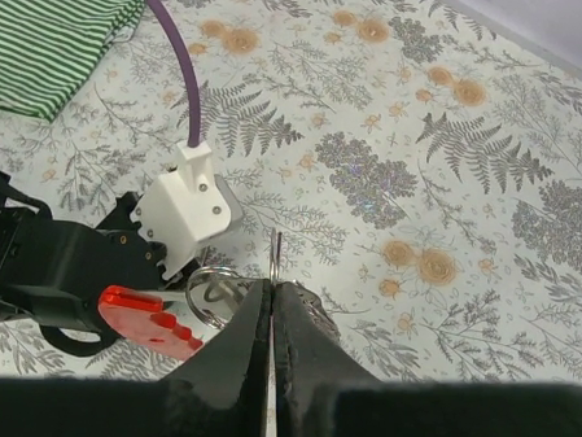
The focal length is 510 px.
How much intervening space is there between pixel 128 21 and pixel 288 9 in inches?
8.12

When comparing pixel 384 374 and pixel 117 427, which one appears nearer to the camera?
pixel 117 427

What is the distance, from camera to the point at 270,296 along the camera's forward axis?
0.129m

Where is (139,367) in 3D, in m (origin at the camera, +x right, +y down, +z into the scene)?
(-0.140, 0.138, 0.462)

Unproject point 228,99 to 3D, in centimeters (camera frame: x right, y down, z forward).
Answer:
(-7.4, -14.1, 60.2)

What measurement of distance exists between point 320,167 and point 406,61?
7.72 inches

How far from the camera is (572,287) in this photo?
1.714 feet

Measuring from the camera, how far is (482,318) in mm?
502

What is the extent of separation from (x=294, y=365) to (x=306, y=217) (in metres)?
0.455

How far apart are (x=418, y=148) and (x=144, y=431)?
58.4 centimetres

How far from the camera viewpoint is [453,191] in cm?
56.5

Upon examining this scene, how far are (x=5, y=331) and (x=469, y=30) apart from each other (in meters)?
0.652

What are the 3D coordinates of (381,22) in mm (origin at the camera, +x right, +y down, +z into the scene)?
(119, -257, 672)

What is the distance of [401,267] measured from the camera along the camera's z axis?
52.1 cm

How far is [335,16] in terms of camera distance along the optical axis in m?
0.673

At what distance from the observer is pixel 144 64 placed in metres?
0.619

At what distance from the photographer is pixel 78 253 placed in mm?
246

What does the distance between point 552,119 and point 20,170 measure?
61.9cm

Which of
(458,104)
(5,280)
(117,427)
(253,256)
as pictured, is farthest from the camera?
(458,104)

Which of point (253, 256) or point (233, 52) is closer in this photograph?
point (253, 256)

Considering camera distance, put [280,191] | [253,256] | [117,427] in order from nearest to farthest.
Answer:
[117,427], [253,256], [280,191]

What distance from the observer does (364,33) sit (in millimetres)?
662

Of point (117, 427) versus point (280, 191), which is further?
point (280, 191)
